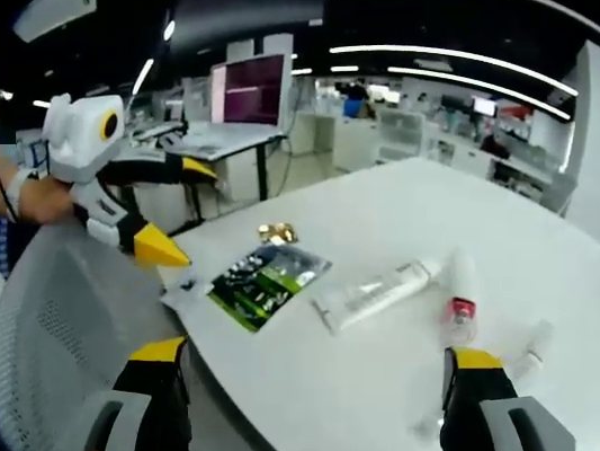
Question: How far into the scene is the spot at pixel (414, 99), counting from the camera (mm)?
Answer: About 3808 millimetres.

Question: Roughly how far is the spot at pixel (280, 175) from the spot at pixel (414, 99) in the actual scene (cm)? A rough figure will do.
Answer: About 315 centimetres, straight-line.

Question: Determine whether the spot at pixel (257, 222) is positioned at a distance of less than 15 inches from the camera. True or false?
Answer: False.

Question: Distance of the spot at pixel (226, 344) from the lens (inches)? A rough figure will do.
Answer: Close to 9 inches.

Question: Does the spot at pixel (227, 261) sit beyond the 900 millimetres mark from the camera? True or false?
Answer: False.

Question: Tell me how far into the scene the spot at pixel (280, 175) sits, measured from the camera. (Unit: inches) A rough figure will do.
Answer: It's about 121 inches away.

